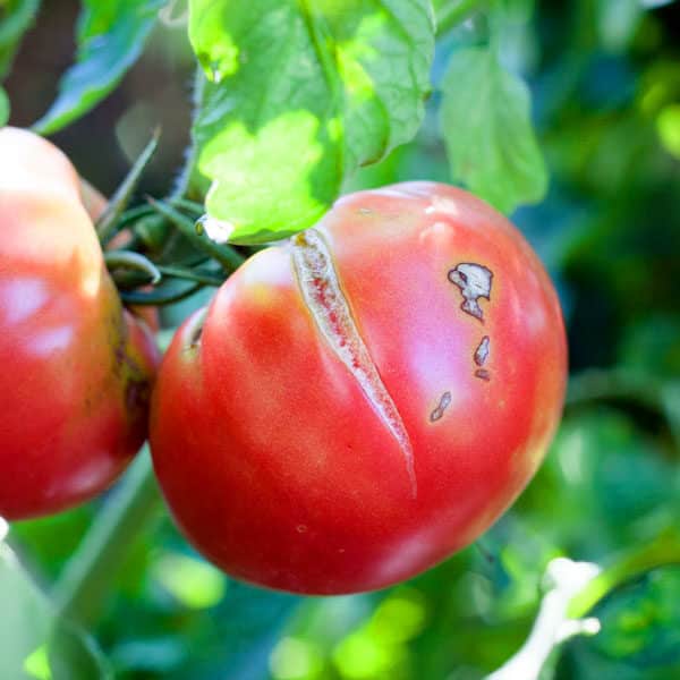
The green tomato plant stem at column 107, row 543 — how wide is it in reality, in centimetres? Reply in plain English.

To fit around the green tomato plant stem at column 107, row 543, the fingers should spread 1.1 cm.

16 cm of clearance, enough for the tomato at column 362, row 393?

Yes

What is the real-world size of the green leaf at column 491, row 130 at its longest, in centimetres? Reply in plain English.

The actual length of the green leaf at column 491, row 130 is close to 3.9 cm.

Grasp planning: width of the long crack on tomato at column 346, row 333, in centimetres? Reply in plain English.

The long crack on tomato at column 346, row 333 is roughly 0.6 cm across.

Which would the camera see as farther away: the green leaf at column 491, row 130 or the tomato at column 362, row 393? Reply in plain English.

When the green leaf at column 491, row 130 and the tomato at column 362, row 393 are compared by camera distance, the farther is the green leaf.

How far is the long crack on tomato at column 346, row 333 located from the tomato at column 362, row 393, in centimetres? Reply in plain English.

As the crow flies, the long crack on tomato at column 346, row 333 to the tomato at column 362, row 393 is 1.2 cm.

